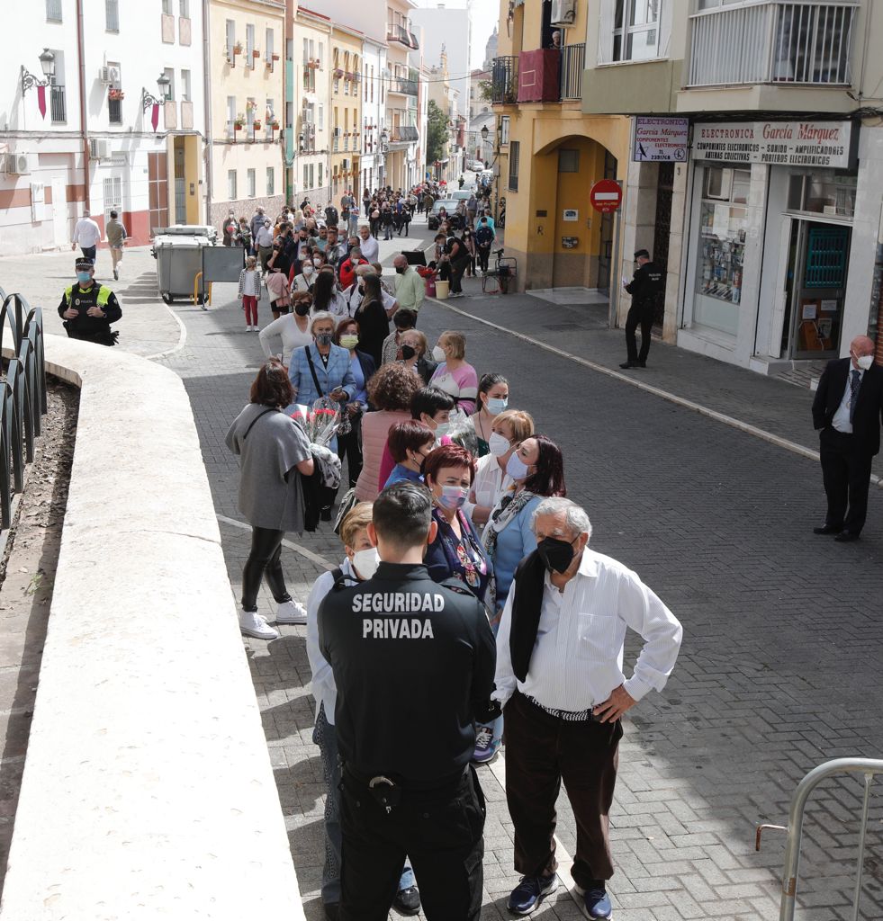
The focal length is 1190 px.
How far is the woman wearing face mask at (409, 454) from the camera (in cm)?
616.4
